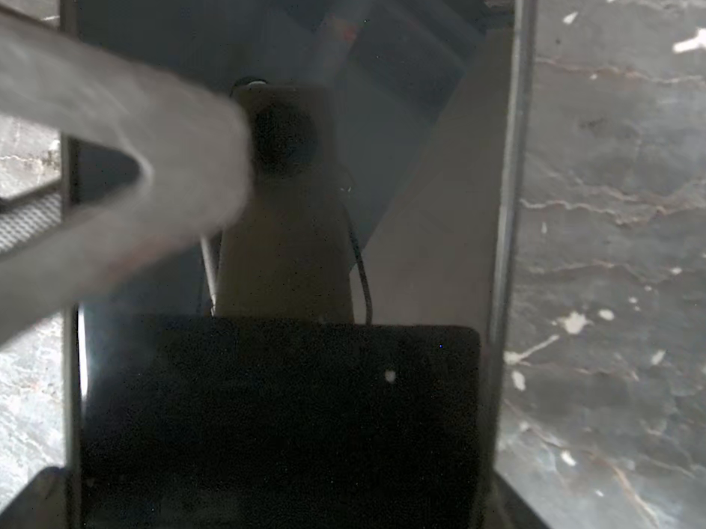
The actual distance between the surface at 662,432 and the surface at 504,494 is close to 2.8 in.
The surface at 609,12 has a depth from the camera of 5.4 in.
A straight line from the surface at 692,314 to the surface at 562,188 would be 1.6 in long.
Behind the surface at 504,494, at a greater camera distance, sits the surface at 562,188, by 1.9 in.
